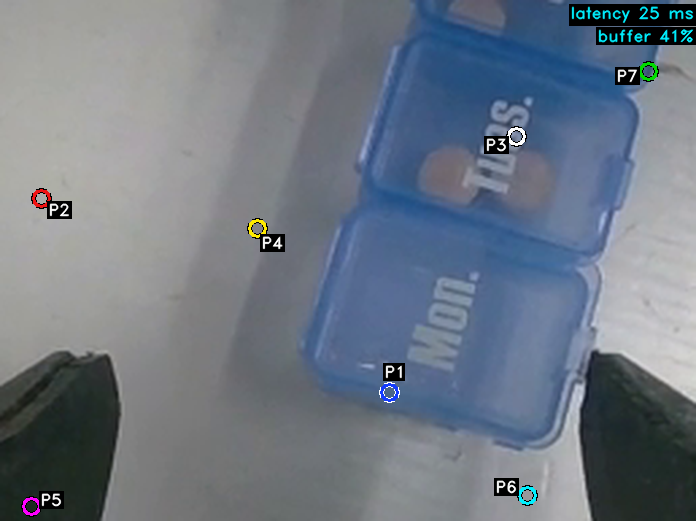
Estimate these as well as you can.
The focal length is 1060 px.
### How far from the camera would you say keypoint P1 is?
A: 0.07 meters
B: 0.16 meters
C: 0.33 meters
B

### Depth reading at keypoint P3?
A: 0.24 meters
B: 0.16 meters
B

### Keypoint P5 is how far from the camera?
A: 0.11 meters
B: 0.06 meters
A

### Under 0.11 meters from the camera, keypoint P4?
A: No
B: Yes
A

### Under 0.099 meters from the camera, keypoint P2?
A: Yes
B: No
B

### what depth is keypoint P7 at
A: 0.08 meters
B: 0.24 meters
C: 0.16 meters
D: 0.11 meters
C

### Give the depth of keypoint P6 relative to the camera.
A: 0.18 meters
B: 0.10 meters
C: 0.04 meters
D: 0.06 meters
A

